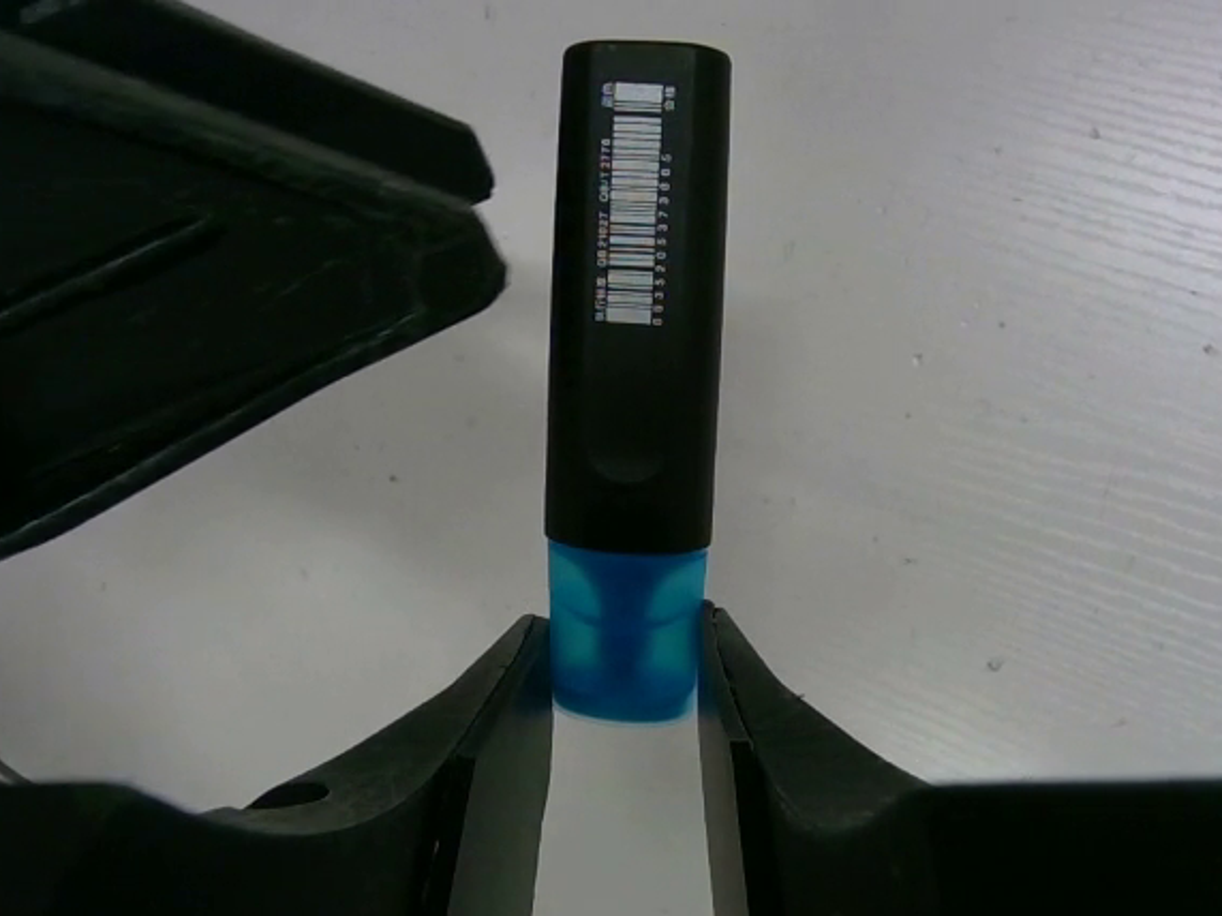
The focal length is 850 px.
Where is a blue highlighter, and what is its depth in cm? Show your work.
Location: (640, 212)
Edge pixels: (621, 720), (647, 44)
Span in pixels = sqrt((647 - 621)^2 + (720 - 44)^2) = 676 px
Physical span ≈ 10.1 cm
Distance from the camera = focal length * physical span / span in pixels = 850 * 10.1 / 676 = 12.7 cm
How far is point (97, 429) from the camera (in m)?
0.11
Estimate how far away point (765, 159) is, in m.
0.23
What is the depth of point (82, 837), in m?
0.03
